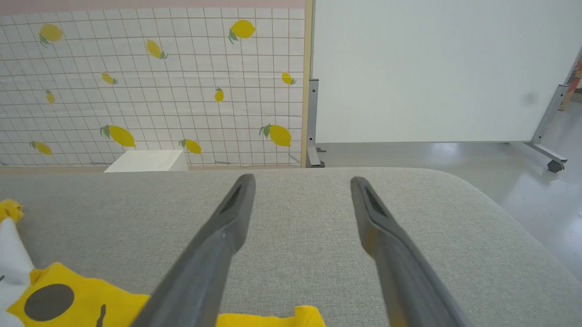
Prompt: camera to the white box seen at (146, 162) distance pls
Round it.
Response: From the lens, the white box seen at (146, 162) is about 85 cm away.

Prompt: camera to the point at (142, 280) distance pls
Round it.
Response: From the lens, the point at (142, 280) is about 24 cm away.

Prompt: camera to the lemon-patterned wall seen at (143, 82) distance pls
Round it.
Response: From the lens, the lemon-patterned wall seen at (143, 82) is about 78 cm away.

Prompt: camera to the point at (510, 177) distance pls
Round it.
Response: From the lens, the point at (510, 177) is about 97 cm away.

Prompt: camera to the point at (453, 38) distance pls
Round it.
Response: From the lens, the point at (453, 38) is about 85 cm away.

Prompt: camera to the point at (238, 108) distance pls
Round it.
Response: From the lens, the point at (238, 108) is about 83 cm away.

Prompt: The glossy floor seen at (559, 194) or the garment seen at (78, 297): which one is nearer the camera?
Response: Between the glossy floor seen at (559, 194) and the garment seen at (78, 297), the one closer to the camera is the garment.

